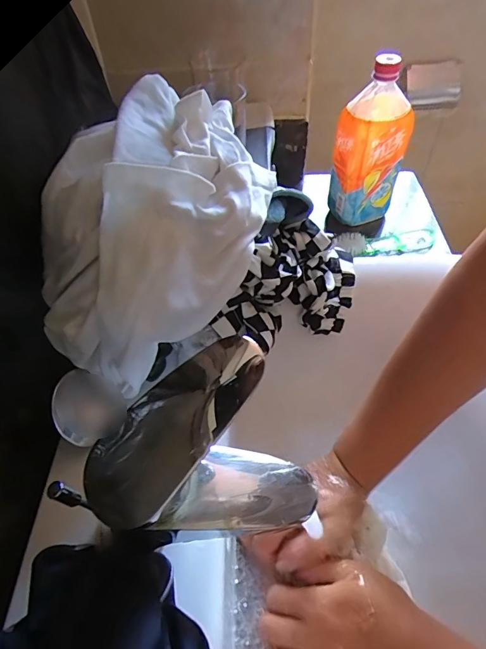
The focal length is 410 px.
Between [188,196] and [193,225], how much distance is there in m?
0.020

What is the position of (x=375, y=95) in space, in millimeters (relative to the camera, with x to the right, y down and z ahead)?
(168, -290, 517)

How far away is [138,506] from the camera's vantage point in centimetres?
24.0

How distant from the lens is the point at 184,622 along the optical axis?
8.75 inches

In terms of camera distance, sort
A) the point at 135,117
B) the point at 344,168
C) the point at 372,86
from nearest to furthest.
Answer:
1. the point at 135,117
2. the point at 372,86
3. the point at 344,168

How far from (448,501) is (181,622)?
275 mm

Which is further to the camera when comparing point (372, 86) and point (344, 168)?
point (344, 168)

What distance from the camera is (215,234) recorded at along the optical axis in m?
0.302

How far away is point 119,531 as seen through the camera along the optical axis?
0.768 feet

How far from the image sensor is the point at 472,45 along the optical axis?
1.003 meters

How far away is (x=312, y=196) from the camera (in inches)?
30.21

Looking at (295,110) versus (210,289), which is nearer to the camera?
(210,289)

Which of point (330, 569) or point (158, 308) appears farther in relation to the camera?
point (330, 569)

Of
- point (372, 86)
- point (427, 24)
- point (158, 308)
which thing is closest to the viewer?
point (158, 308)

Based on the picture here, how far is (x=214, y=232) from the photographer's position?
30.2 centimetres

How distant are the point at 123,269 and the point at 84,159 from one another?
3.62 inches

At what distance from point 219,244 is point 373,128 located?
34.5 cm

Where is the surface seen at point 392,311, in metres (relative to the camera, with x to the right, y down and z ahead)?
(0.159, -0.014, 0.436)

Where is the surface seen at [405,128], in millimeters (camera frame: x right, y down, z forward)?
(217, -260, 544)

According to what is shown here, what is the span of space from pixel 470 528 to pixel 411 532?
0.165 ft

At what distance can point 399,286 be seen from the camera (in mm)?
434

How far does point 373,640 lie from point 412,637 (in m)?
0.027

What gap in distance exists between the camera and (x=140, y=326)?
0.931 feet
